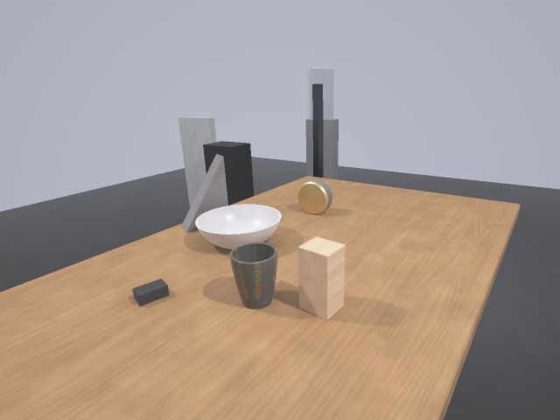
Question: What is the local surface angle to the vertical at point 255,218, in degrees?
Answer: 38°.

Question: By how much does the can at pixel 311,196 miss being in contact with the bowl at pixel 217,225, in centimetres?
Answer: 12.4 cm.

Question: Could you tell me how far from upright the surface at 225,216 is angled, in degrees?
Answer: 31°.

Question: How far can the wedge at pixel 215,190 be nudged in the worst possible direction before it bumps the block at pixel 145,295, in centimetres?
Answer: 23.8 cm.

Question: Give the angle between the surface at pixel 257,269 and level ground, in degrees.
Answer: 86°.

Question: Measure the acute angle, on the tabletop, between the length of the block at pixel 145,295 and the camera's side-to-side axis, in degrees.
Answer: 38°.

